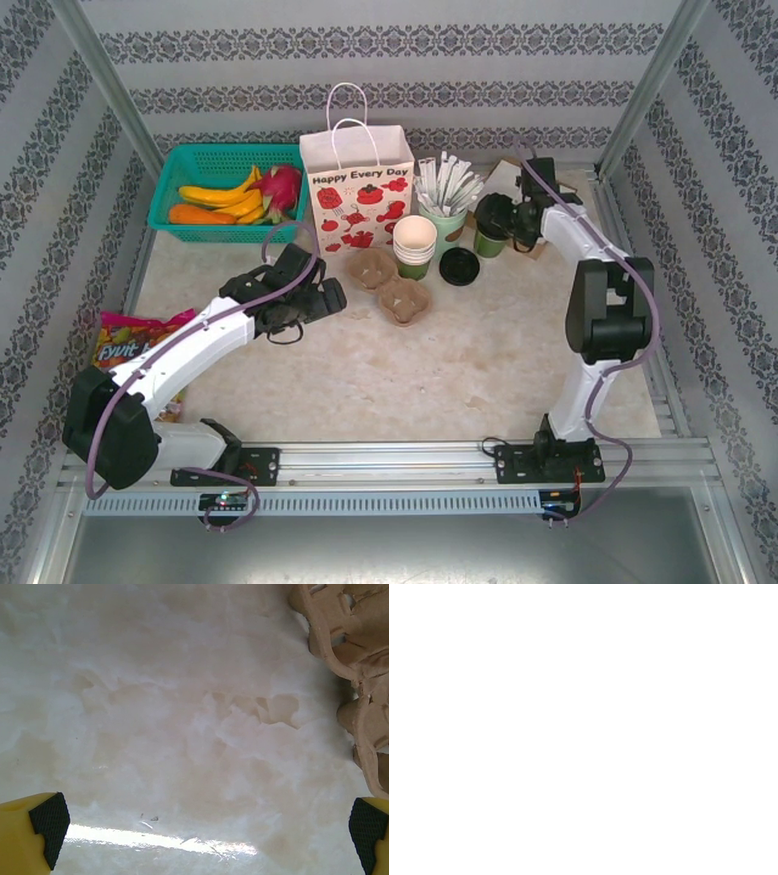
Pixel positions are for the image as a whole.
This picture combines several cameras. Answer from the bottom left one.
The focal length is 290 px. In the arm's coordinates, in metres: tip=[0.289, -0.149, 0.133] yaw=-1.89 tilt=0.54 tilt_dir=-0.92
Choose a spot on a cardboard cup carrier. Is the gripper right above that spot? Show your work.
Cardboard cup carrier: at (373, 673)
Spot straight below the gripper: (154, 748)
Error right in the image ≈ 0.150 m
Error up in the image ≈ 0.055 m
Image right, in the arm's axes = (cos(yaw), sin(yaw)) = (cos(-1.89), sin(-1.89)) = (-0.314, -0.949)
Image up, in the arm's axes = (-sin(yaw), cos(yaw)) = (0.949, -0.314)
Move = error right × image right + error up × image up = 0.150 × (-0.314, -0.949) + 0.055 × (0.949, -0.314) = (0.005, -0.160) m
New position = tip + move = (0.289, -0.149) + (0.005, -0.160) = (0.294, -0.309) m
Distance to move = √(0.005² + (-0.160)²) = 0.160 m
Lined up (within 0.02 m)? 0.160 ≥ 0.02, so no
